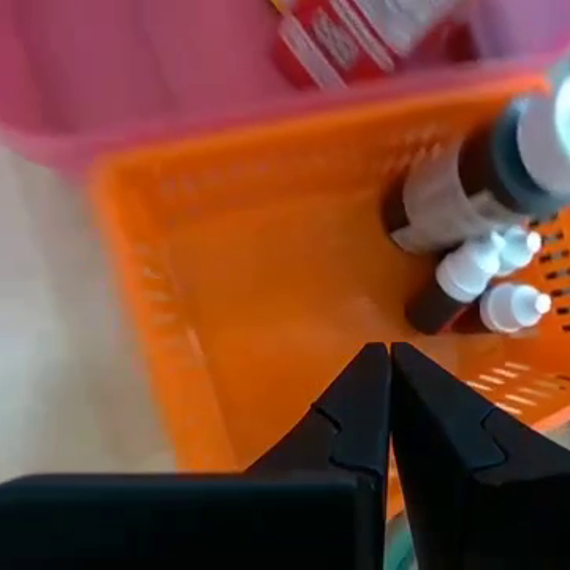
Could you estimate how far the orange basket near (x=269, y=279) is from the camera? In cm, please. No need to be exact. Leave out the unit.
19
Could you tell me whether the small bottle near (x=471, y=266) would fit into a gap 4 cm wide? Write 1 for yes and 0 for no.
1
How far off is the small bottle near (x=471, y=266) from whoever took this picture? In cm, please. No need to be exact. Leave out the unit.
18
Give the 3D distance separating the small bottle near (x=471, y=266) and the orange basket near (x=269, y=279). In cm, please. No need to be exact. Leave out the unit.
7
